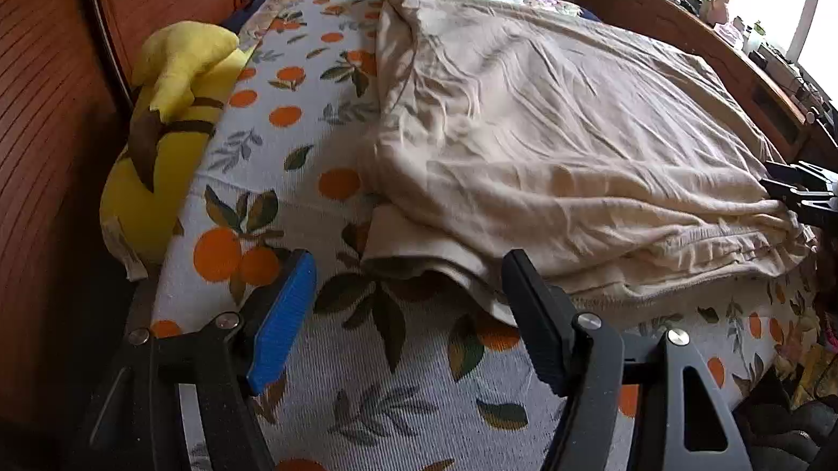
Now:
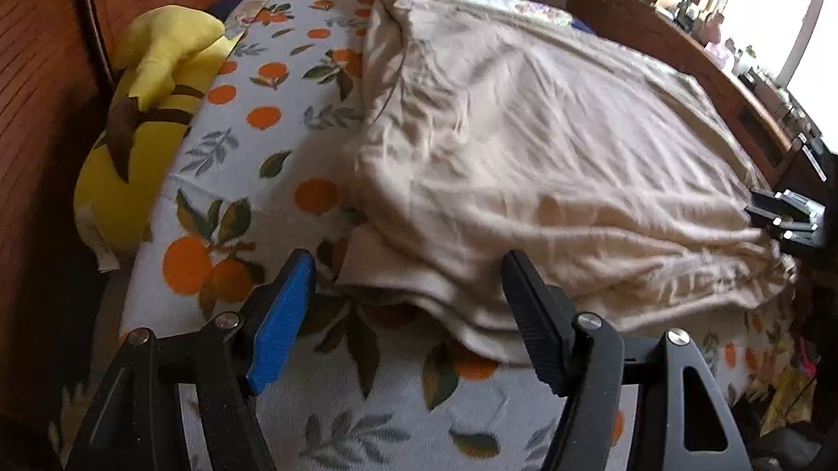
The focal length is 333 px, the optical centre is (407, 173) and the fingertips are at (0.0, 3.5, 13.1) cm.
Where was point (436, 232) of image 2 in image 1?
[454, 204]
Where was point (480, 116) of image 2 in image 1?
[491, 101]
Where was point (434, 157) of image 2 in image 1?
[449, 140]
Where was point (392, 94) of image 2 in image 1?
[406, 86]
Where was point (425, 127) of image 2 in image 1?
[439, 114]
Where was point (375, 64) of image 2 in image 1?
[387, 61]
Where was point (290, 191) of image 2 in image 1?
[314, 181]
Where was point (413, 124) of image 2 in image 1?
[428, 112]
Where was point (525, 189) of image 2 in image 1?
[537, 164]
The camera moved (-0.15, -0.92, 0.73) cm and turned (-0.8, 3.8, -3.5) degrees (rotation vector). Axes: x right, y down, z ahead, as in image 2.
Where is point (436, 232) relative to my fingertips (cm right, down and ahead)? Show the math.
In image 1: (454, 204)
Lens distortion: small
Without the rotation = (454, 204) rotated by (0.8, -3.8, 3.5) degrees = (430, 201)
Shift in y = 201 - 232 = -31 px
Pixels from centre = 201 - 173 = 28 px
Depth = (focal length · move down - pixels from centre · move ahead) / shift = (333 · (-0.92) - 28 · 0.73) / (-31) = (-306.36 - 20.44) / (-31) = -326.8 / (-31) = 10.5 cm
Right of the camera = (x - centre x) · depth / focal length = (436 - 407) · 10.5 / 333 = 0.9 cm
Down from the camera = (y - centre y) · depth / focal length = (232 - 173) · 10.5 / 333 = 1.9 cm
Offset = (right, down, depth) - fingertips = (0.9, 1.9, 10.5) - (0.0, 3.5, 13.1) = (0.9, -1.6, -2.6) cm
Between the fingers? no
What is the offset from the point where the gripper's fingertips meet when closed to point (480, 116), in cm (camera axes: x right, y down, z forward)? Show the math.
In image 1: (491, 101)
Lens distortion: small
Without the rotation = (491, 101) rotated by (0.8, -3.8, 3.5) degrees = (472, 102)
Shift in y = 102 - 116 = -14 px
Pixels from centre = 102 - 173 = -71 px
Depth = (focal length · move down - pixels from centre · move ahead) / shift = (333 · (-0.92) - (-71) · 0.73) / (-14) = (-306.36 - (-51.83)) / (-14) = -254.53 / (-14) = 18.2 cm
Right of the camera ≈ 4.1 cm
Down from the camera ≈ -3.2 cm
Offset = (right, down, depth) - fingertips = (4.1, -3.2, 18.2) - (0.0, 3.5, 13.1) = (4.1, -6.7, 5.1) cm
Between the fingers? no
